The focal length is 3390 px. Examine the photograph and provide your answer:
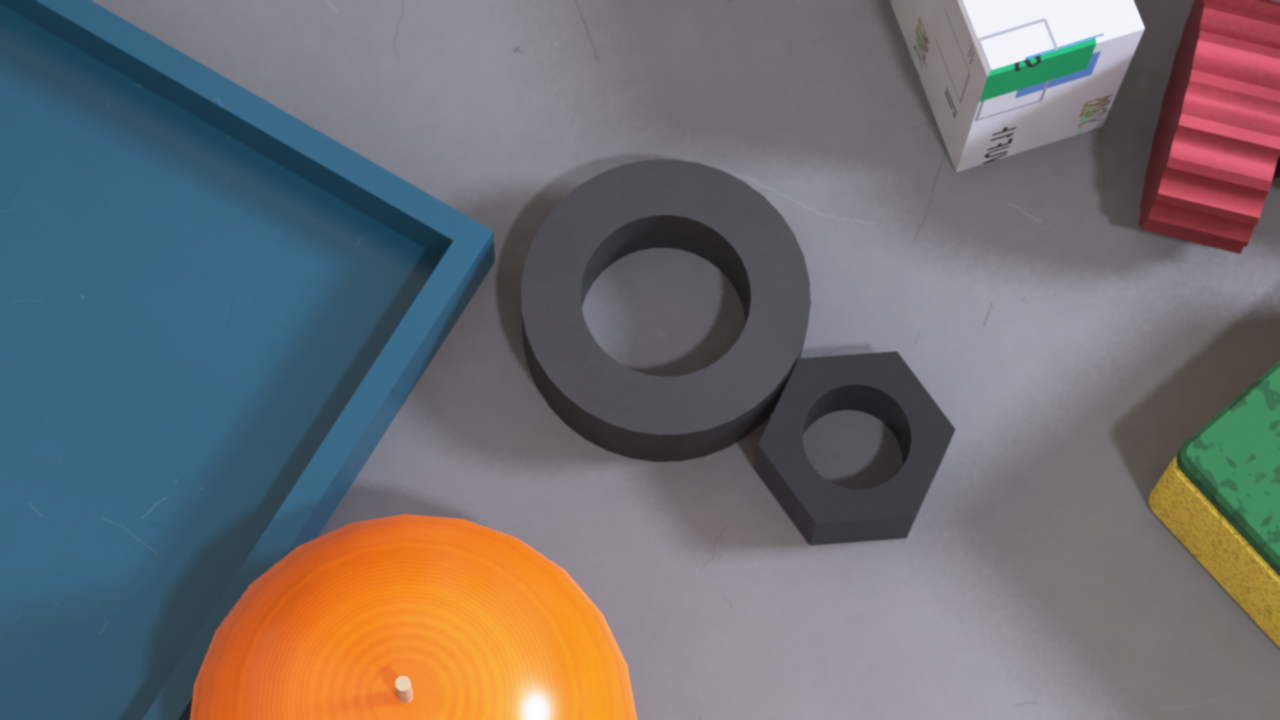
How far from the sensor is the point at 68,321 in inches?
25.53

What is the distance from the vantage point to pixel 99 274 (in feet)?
2.14

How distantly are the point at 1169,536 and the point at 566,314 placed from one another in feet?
0.40

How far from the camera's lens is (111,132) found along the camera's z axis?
66.0cm

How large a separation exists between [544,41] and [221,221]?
74mm

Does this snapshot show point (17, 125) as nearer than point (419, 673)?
No

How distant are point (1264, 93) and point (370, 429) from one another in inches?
6.93

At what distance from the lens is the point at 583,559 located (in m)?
0.64

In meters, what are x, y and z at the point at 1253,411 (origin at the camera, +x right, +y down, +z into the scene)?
(0.111, 0.009, 0.614)

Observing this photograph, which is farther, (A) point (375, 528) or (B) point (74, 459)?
(B) point (74, 459)

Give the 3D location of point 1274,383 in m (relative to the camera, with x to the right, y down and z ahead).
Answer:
(0.115, 0.004, 0.616)

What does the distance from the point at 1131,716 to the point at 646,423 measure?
0.348 feet

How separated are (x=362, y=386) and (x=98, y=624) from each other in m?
0.07

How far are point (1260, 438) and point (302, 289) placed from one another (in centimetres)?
18.3

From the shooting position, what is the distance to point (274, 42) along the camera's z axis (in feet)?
2.20

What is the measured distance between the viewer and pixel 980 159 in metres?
0.66

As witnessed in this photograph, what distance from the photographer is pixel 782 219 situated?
0.64 metres

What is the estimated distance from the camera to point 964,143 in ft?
2.13

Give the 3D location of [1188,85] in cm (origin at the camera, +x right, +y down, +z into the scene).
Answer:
(10.0, -5.0, 62.1)

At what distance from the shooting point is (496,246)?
0.66 meters
